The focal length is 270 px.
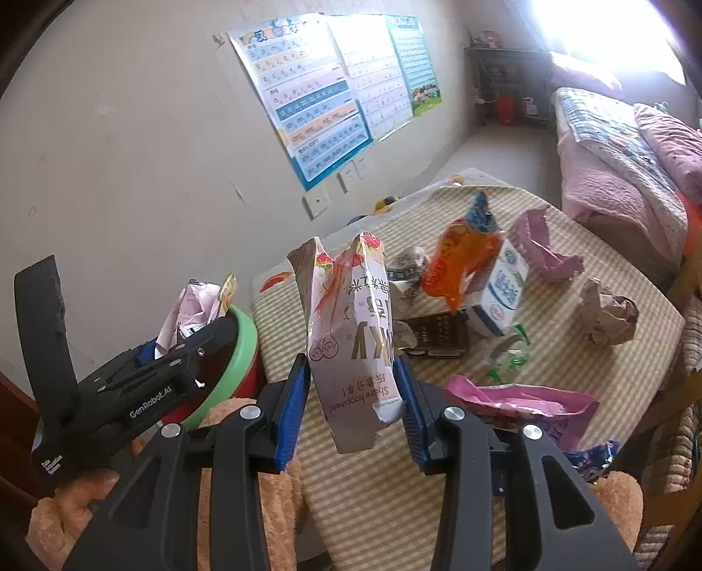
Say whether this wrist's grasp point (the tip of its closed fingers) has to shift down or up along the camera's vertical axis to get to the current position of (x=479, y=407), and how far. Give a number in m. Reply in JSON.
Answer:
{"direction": "down", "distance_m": 0.057}

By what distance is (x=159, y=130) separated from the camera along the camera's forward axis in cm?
40.7

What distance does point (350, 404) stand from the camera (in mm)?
95

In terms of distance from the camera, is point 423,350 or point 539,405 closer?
point 539,405

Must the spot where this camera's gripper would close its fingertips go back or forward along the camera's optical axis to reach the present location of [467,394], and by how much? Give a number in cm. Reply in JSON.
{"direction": "forward", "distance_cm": 8.8}

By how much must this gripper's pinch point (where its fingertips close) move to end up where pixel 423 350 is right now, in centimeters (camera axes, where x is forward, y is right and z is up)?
(14.9, 7.5, -2.2)

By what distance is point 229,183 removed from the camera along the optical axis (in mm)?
608

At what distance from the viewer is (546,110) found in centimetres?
136.2

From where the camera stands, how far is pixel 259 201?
0.697 meters

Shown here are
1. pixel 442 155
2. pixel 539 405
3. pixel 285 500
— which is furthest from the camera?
pixel 442 155

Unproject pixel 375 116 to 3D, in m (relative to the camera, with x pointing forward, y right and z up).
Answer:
(0.918, 0.096, 0.728)

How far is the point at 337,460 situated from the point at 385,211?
426mm

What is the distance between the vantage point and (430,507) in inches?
7.19

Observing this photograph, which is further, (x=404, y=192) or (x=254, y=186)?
(x=404, y=192)

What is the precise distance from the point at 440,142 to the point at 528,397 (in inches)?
62.68

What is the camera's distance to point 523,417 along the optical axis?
0.552ft

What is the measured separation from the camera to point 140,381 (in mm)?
95

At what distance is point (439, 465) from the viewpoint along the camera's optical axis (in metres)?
0.061

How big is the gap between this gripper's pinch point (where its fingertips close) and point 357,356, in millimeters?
35

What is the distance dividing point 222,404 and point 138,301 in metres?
0.464

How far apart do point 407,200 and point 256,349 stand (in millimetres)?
385

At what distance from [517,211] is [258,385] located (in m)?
0.494

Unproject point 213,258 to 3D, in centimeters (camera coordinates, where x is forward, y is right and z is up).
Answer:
(64.7, -36.9, 10.0)

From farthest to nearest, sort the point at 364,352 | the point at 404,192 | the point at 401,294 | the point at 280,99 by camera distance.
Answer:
the point at 404,192 → the point at 280,99 → the point at 401,294 → the point at 364,352

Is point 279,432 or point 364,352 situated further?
point 364,352

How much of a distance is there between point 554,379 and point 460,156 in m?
1.699

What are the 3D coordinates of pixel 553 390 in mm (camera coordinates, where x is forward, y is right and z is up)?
(184, 183, -87)
